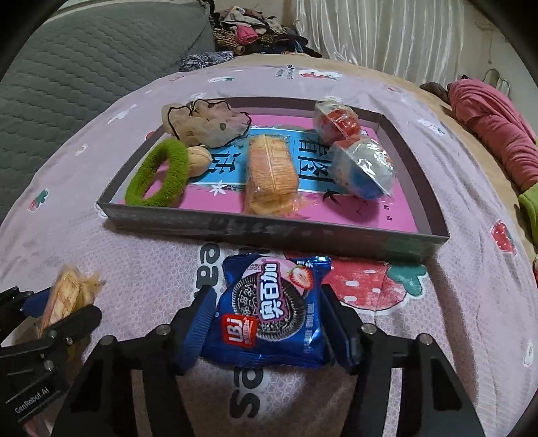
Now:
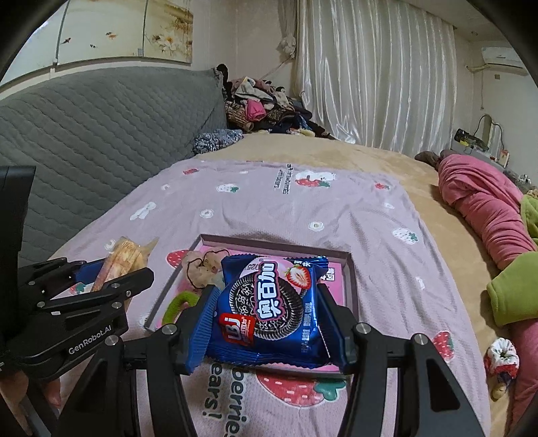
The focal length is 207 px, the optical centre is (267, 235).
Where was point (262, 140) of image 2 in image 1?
[255, 58]
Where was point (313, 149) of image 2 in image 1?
[312, 63]
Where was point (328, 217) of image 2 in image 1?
[344, 94]
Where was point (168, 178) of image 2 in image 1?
[152, 86]
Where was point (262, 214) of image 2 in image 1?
[264, 89]
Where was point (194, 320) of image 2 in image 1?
on the gripper
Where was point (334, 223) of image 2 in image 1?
[353, 98]
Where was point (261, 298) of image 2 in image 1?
moved
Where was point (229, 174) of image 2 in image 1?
[221, 73]
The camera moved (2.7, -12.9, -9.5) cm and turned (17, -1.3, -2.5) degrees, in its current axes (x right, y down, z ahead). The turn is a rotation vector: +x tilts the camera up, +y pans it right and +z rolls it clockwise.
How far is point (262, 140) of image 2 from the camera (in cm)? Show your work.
In image 1: (255, 58)
Lens distortion: too large to triangulate
Estimated depth ~ 124.4 cm
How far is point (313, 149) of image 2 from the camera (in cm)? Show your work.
In image 1: (312, 63)
Lens distortion: too large to triangulate
Estimated depth ~ 109.2 cm
